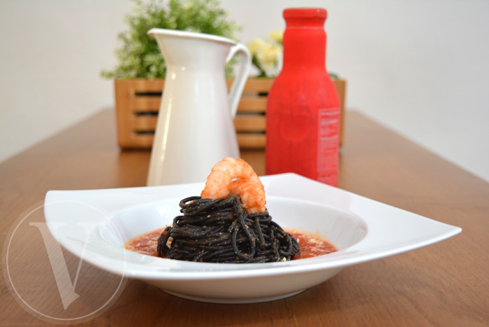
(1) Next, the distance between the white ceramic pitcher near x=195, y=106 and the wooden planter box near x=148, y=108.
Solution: approx 28.4 cm
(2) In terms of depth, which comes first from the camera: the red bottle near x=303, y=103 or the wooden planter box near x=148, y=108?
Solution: That's the red bottle.
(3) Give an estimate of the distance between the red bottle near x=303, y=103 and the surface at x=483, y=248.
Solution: Just about 23.9 cm.
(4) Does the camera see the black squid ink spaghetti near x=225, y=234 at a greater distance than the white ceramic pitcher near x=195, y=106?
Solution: No
